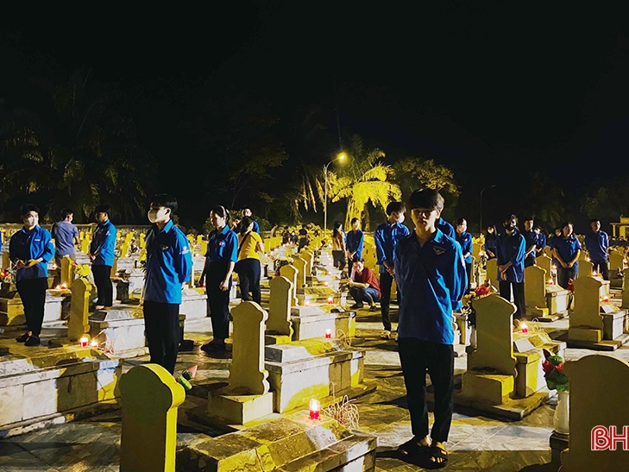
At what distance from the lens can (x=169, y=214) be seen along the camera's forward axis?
19.1 ft

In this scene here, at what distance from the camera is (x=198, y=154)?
37.6 metres

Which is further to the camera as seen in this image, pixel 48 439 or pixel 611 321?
pixel 611 321

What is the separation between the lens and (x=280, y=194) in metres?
38.1

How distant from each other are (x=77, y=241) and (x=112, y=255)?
357 inches

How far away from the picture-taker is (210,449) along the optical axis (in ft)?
10.5

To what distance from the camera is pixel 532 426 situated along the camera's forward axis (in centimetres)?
503

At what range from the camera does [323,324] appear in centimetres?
873

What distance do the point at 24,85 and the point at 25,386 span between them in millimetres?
31985

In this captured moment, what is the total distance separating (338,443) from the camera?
3.51 metres

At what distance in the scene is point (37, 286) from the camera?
7409mm

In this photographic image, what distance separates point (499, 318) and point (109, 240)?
6.18 m

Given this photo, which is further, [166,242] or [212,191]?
[212,191]

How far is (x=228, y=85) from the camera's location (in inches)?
1459

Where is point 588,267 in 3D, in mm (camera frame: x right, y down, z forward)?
(6273, 710, 13011)

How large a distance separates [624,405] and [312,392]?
3.18 metres

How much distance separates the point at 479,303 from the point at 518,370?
2.50 ft

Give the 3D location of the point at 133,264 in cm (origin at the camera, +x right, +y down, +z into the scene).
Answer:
(-548, 86, 1721)

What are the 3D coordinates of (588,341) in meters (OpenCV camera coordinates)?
(4.15, 1.60, 8.65)

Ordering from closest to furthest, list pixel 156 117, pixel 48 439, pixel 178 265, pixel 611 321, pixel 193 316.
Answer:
pixel 48 439
pixel 178 265
pixel 611 321
pixel 193 316
pixel 156 117

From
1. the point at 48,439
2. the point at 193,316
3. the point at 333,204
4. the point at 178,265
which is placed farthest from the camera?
the point at 333,204

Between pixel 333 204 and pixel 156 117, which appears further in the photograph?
pixel 333 204

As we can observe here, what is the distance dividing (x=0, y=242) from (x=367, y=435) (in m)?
8.98
